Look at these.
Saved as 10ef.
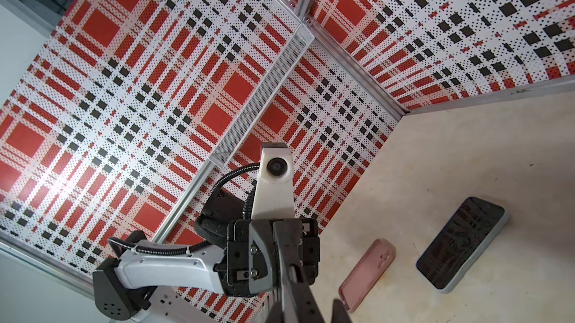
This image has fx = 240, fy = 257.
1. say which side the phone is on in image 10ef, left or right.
right
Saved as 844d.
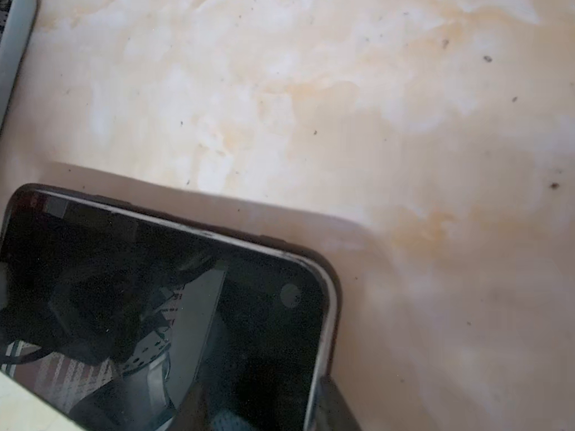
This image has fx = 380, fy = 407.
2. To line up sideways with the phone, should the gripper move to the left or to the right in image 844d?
left
